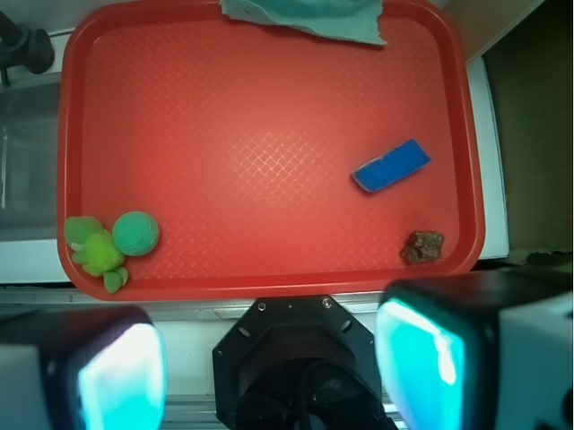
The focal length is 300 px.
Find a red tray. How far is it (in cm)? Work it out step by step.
Position in the image: (269, 283)
Opposite edges: (58, 150), (476, 150)
Size in pixels = 476 − 58 = 418 px
Physical size ≈ 41.4 cm
Depth = focal length × physical size / size in pixels = 300 × 41.4 / 418 = 29.7 cm
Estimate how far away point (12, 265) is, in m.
0.301
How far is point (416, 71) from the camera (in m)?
0.300
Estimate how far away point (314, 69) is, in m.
0.298
